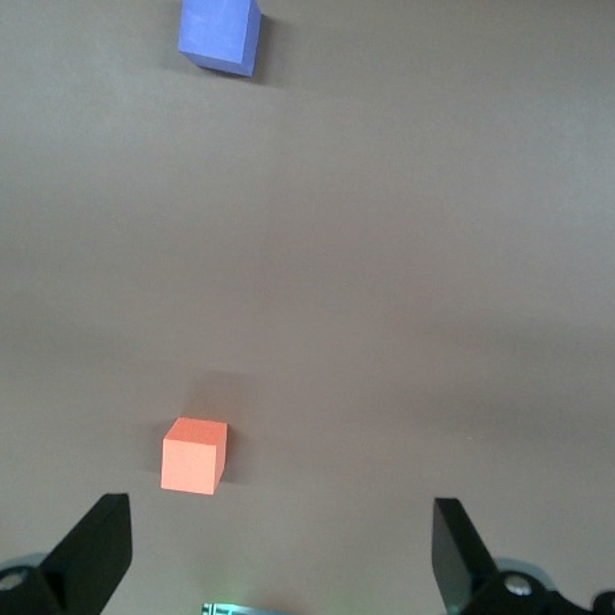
> With pixel columns counted from the left edge, is the orange block @ (194, 443)'s column minus the centre column negative or positive?
[A] negative [B] positive
A
> Would a small pan to the right move the orange block @ (194, 443) closer to the edge of the picture?
[A] yes [B] no
A
> If you slide a sheet of paper up over the printed photo from its bottom edge, which of the orange block @ (194, 443) or the blue block @ (218, 36) gets hidden first?
[A] the blue block [B] the orange block
B
> From the camera's view, to sweep the blue block @ (218, 36) away from the gripper, do you sweep to the left?
[A] yes [B] no
A
